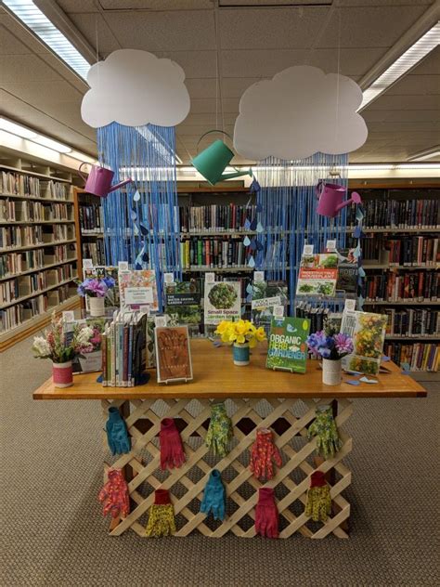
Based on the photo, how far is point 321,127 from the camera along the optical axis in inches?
94.9

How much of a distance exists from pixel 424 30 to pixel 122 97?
1.86m

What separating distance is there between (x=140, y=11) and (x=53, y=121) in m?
3.06

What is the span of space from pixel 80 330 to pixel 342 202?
1.42 meters

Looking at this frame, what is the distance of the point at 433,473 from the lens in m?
2.50

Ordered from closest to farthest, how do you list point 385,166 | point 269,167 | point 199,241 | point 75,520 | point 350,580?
point 350,580 < point 75,520 < point 269,167 < point 199,241 < point 385,166

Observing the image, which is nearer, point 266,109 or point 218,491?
point 218,491

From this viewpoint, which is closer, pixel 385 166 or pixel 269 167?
pixel 269 167

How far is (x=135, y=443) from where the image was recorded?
1961mm

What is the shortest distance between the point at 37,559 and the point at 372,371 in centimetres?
169

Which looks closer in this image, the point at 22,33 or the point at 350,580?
the point at 350,580

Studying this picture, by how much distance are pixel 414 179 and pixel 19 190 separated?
4.79 metres

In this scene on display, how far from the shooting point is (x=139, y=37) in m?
2.75

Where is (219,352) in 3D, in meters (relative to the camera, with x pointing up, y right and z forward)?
(-0.31, 0.00, 2.25)

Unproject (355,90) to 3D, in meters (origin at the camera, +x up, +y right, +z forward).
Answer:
(1.11, 0.75, 2.38)

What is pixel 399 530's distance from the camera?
204 centimetres

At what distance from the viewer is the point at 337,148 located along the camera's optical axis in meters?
2.44

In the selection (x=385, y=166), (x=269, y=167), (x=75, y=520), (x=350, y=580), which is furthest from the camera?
(x=385, y=166)

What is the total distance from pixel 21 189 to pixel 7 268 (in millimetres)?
1115

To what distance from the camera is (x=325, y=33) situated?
2709mm

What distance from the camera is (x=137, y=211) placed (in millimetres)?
2516

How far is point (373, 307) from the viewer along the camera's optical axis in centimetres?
412

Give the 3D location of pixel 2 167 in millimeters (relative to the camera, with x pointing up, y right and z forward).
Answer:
(1511, -2615, 5211)
